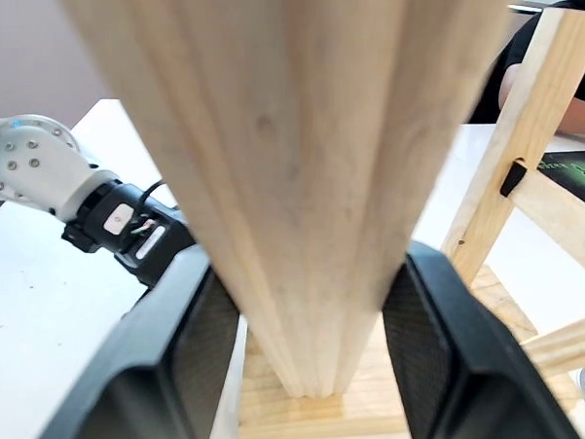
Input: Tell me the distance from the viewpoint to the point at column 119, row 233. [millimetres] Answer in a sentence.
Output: The camera is separated from the point at column 119, row 233 by 200 millimetres.
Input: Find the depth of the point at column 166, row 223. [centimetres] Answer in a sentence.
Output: The point at column 166, row 223 lies at roughly 19.9 centimetres from the camera.
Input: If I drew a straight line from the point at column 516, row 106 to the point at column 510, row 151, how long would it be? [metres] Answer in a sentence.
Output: Measured in 3D, the distance from the point at column 516, row 106 to the point at column 510, row 151 is 0.024 metres.
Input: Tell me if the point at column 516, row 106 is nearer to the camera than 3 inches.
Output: No
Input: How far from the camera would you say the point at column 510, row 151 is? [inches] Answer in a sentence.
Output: Seen from the camera, the point at column 510, row 151 lies at a depth of 6.4 inches.
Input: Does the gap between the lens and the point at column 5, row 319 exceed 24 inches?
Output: No
